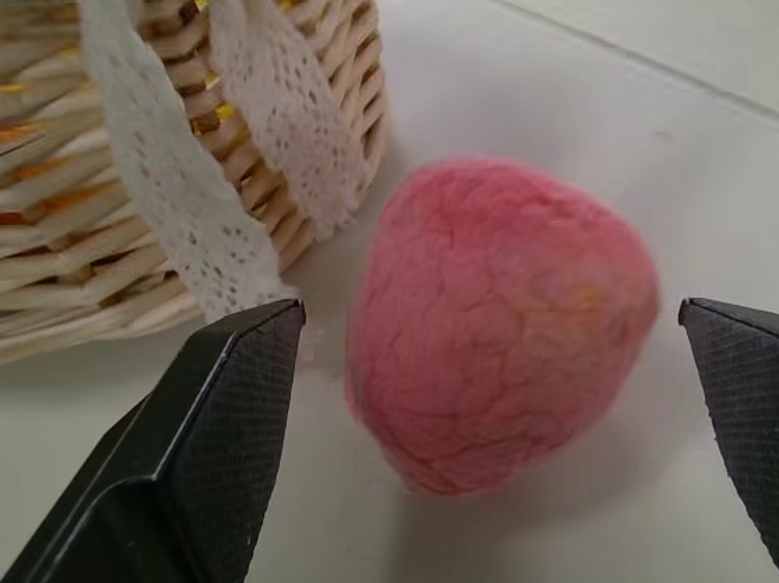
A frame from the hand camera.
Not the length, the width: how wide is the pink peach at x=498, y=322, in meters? I'd estimate 0.049 m.
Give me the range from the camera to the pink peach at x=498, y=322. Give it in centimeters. That's 8.5 cm.
